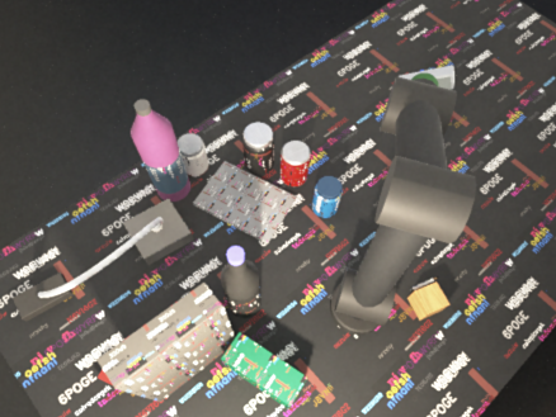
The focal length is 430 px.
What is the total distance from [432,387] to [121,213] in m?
0.860

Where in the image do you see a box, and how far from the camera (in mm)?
[264, 370], 829 mm

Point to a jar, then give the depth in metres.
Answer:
(258, 147), 1.070 metres

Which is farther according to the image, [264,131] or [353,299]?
[264,131]

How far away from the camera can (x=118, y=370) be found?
64.4 centimetres

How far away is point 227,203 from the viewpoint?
3.662 ft

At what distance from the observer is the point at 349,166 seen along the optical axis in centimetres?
119.3

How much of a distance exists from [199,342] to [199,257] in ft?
1.063

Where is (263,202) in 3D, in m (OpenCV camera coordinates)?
(-0.037, -0.016, 1.120)

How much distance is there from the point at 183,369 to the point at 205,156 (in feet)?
1.777

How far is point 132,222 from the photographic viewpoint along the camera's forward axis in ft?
3.443

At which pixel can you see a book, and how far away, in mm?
(245,202), 1119 mm

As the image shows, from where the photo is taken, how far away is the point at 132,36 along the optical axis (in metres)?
2.486

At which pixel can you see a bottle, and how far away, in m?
(240, 284), 0.802 m

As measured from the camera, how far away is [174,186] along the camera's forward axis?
3.523 feet

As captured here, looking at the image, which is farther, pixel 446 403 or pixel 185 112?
pixel 185 112

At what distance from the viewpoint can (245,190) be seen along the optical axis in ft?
3.726

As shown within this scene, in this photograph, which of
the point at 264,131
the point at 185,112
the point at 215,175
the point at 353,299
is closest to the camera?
the point at 353,299

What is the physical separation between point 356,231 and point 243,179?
329 mm

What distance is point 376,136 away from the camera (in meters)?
1.245

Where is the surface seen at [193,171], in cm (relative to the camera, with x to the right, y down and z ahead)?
(-22.1, -9.6, 114.0)
